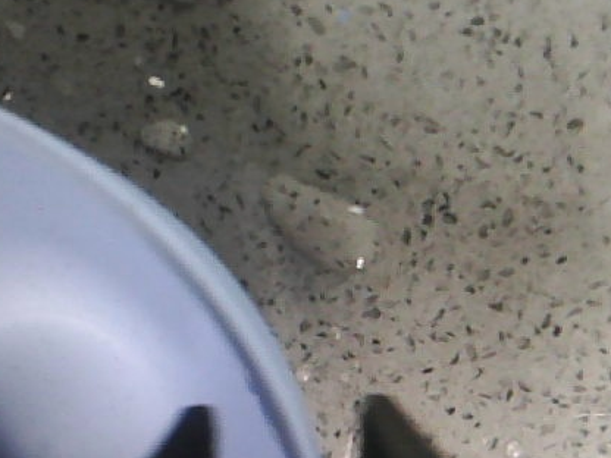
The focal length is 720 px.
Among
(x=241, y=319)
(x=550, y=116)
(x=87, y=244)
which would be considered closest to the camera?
(x=241, y=319)

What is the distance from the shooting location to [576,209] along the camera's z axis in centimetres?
15.2

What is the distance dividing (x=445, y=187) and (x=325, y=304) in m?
0.036

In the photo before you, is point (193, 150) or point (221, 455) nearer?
point (221, 455)

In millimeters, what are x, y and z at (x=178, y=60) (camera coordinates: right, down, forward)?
(-28, -37, 160)

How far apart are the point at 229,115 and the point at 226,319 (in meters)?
0.081

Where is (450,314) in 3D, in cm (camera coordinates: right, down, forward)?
(3.1, 1.9, 15.6)

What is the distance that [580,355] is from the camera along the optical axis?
6.01 inches

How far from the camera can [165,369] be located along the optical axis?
0.144 meters

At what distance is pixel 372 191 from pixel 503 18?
4.4cm

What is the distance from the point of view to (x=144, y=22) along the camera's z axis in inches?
6.34

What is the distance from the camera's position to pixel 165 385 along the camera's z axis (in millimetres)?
145

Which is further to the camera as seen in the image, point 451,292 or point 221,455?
point 451,292

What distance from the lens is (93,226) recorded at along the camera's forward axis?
0.121 m

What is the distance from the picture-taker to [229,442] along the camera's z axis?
5.08 inches

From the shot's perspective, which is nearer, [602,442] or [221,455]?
[221,455]

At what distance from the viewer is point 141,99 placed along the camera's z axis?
161mm

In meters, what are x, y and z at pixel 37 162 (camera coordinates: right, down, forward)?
(-0.037, -0.009, 0.100)

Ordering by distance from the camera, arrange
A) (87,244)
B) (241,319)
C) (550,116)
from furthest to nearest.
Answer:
(550,116) > (87,244) > (241,319)

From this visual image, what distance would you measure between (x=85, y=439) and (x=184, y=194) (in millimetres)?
57

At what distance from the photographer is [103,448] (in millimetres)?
152

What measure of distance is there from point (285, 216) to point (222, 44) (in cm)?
4.0

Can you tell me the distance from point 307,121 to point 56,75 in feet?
0.189
